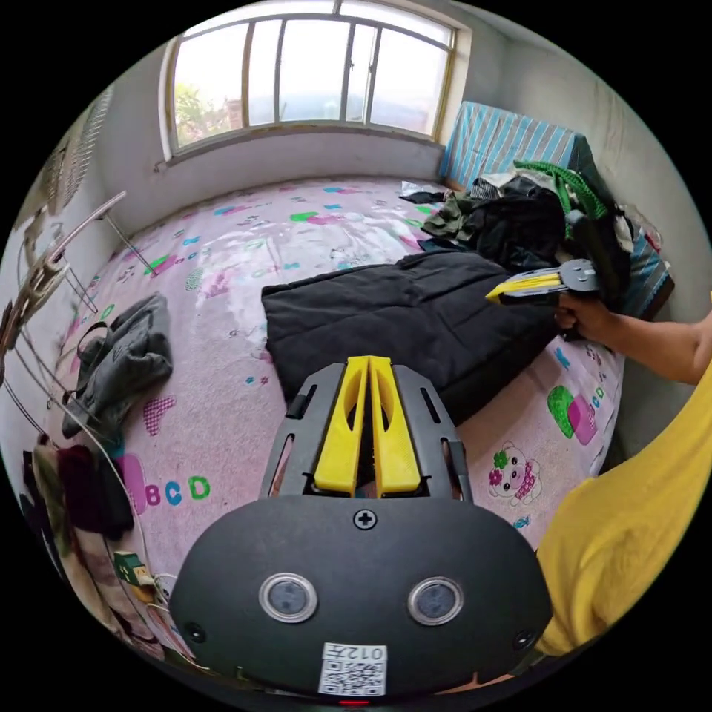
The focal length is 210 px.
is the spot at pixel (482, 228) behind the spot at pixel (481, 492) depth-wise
yes
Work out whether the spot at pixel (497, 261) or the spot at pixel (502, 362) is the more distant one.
the spot at pixel (497, 261)
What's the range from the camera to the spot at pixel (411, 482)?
around 6.2 cm
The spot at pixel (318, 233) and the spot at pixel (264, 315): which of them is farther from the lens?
the spot at pixel (318, 233)
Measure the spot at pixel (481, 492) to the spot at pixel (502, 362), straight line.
around 25.5 cm
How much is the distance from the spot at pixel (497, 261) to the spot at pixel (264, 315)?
around 92.7 cm
